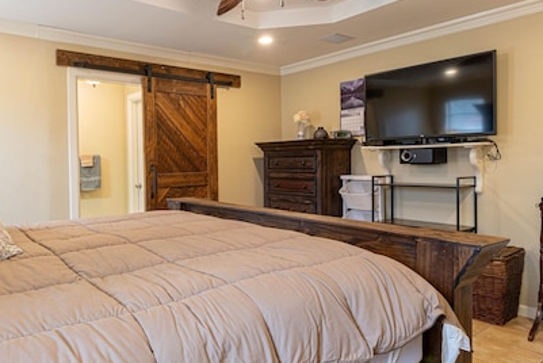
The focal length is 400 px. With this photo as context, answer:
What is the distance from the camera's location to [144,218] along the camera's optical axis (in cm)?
228

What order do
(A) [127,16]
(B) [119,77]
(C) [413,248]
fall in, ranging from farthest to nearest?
(B) [119,77]
(A) [127,16]
(C) [413,248]

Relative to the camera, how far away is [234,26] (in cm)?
345

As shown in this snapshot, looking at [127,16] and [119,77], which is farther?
[119,77]

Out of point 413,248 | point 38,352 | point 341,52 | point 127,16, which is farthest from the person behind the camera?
point 341,52

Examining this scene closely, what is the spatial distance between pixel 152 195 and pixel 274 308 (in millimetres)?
3146

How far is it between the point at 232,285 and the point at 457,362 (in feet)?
2.96

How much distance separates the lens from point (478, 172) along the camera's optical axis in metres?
3.64

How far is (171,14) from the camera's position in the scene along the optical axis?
305cm

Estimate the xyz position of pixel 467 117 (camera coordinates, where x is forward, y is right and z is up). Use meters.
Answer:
(3.54, 1.57, 0.53)

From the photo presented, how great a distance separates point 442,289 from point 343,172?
296 centimetres

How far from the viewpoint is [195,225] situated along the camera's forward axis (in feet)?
6.80

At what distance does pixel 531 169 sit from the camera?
3458 millimetres

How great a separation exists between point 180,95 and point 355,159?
2.02 m

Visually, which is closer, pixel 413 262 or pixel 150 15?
pixel 413 262

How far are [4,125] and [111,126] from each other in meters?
2.05

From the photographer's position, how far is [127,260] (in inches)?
52.6

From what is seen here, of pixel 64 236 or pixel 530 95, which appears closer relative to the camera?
pixel 64 236

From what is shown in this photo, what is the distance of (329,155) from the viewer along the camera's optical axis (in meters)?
4.27

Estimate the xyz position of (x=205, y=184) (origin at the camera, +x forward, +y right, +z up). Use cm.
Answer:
(441, -77, -4)

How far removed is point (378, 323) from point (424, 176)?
9.76ft

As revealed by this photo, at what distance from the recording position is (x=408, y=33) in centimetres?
398

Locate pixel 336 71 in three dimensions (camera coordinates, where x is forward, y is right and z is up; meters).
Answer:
(4.62, 0.70, 1.25)
